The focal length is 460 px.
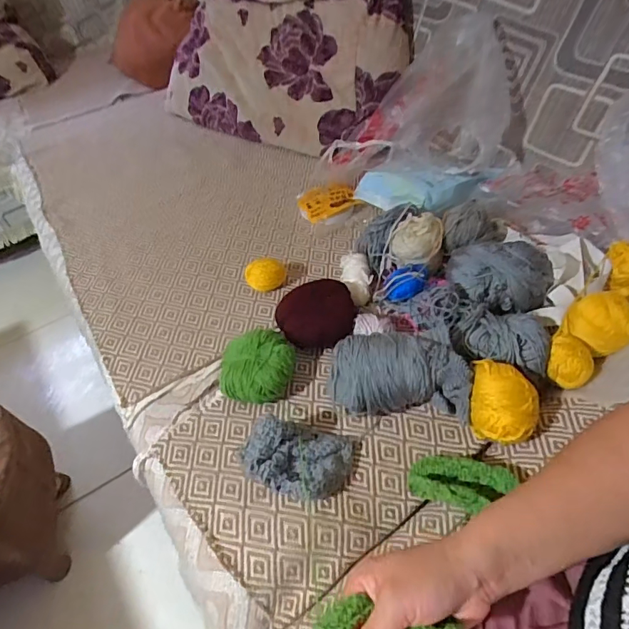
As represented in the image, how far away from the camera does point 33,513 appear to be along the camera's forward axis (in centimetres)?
76.7

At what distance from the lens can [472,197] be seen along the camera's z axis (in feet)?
2.561

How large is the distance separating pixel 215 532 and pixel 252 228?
1.682 feet

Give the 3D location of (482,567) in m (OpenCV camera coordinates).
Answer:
(0.109, 0.164, 0.299)

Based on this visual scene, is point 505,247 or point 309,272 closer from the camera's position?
point 505,247

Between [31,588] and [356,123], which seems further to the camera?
[356,123]

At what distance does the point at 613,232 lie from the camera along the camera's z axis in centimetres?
64.2

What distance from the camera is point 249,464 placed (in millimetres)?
481

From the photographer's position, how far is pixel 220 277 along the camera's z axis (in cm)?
73.4

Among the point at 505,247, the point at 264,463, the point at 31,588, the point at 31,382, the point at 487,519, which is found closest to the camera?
the point at 487,519

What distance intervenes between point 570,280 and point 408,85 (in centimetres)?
45.6

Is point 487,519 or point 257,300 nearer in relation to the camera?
point 487,519

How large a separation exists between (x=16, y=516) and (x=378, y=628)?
2.155ft

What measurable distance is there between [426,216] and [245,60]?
24.22 inches

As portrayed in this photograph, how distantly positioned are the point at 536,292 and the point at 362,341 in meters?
0.252

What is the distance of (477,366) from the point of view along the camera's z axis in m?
0.522

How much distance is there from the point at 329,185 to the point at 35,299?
3.100 feet

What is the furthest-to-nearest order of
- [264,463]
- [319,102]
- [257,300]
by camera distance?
[319,102], [257,300], [264,463]

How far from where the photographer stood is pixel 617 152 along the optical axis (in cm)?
61.1

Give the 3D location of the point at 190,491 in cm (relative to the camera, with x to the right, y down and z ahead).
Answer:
(-13.5, 19.2, 50.3)

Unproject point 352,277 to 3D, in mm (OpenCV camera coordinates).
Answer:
(55, -53, 670)

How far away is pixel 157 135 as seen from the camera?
108.6 centimetres

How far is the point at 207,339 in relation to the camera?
2.130 feet
